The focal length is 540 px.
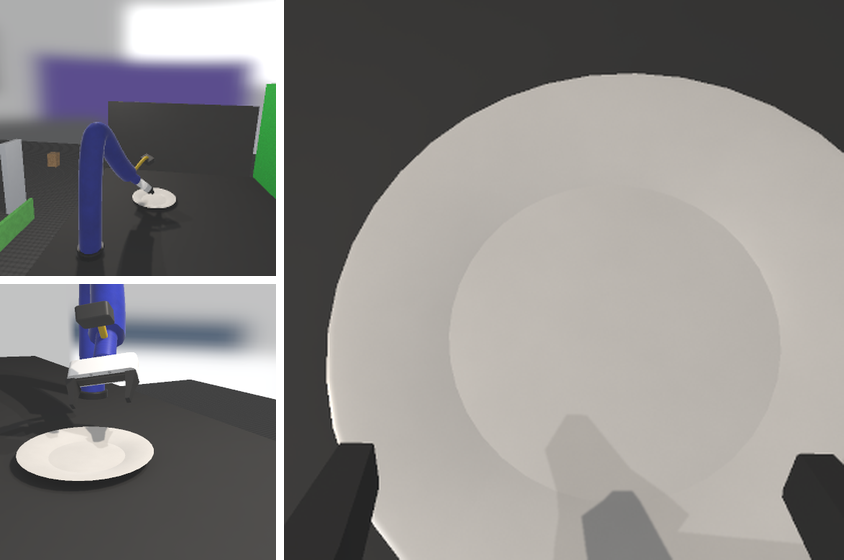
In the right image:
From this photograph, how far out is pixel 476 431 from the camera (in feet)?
0.636

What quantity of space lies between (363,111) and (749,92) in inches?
6.90

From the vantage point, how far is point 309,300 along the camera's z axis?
0.220m

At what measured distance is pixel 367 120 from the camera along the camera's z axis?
24.9 cm

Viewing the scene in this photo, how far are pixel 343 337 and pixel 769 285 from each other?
0.160 m

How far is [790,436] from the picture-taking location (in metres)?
0.185

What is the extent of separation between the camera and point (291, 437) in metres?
0.202

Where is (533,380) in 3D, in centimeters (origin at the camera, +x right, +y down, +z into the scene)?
(-1.2, 3.7, 19.9)

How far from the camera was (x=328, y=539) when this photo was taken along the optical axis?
89 mm

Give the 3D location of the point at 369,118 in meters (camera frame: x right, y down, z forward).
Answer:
(-0.094, -0.078, 0.249)

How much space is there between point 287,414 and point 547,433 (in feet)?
0.348

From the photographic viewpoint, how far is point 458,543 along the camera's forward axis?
0.174 m

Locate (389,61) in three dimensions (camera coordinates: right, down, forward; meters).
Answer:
(-0.088, -0.110, 0.260)

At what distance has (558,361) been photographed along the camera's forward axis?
201 mm

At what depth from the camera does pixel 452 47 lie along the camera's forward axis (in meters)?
0.259
